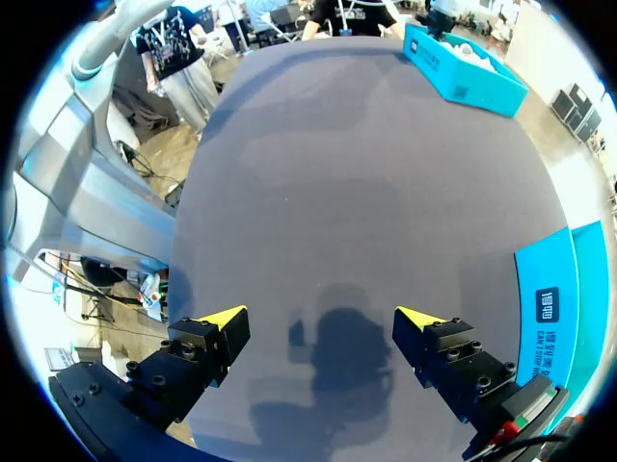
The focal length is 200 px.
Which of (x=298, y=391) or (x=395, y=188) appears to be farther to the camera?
(x=395, y=188)

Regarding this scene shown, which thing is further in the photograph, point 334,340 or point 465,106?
point 465,106

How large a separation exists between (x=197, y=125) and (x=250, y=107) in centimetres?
145.1

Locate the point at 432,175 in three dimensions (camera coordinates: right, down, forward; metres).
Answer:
(0.192, -0.106, 0.305)

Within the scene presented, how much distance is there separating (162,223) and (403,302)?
755 mm

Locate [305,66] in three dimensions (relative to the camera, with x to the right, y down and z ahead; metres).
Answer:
(-0.053, -0.534, 0.470)

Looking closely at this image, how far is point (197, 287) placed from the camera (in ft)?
0.955

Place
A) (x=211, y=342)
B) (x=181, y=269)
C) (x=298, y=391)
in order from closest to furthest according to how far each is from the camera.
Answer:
(x=211, y=342), (x=298, y=391), (x=181, y=269)

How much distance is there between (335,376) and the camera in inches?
9.07

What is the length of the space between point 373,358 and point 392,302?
0.083 metres

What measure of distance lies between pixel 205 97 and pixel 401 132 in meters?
1.734

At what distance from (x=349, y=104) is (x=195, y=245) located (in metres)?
0.431

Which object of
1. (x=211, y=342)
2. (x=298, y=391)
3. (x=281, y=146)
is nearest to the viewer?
(x=211, y=342)

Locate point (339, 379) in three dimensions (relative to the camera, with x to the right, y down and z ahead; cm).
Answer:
(2.5, 19.7, 22.8)

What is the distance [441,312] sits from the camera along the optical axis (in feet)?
0.784

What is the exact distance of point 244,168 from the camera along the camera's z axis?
0.353 m

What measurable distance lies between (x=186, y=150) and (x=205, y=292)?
6.312 ft

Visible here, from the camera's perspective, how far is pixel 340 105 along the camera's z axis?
15.02 inches

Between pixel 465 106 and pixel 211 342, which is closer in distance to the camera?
pixel 211 342

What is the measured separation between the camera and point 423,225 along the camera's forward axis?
0.920ft

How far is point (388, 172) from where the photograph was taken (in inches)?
12.38

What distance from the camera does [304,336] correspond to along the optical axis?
253mm

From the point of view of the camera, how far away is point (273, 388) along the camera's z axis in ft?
0.758
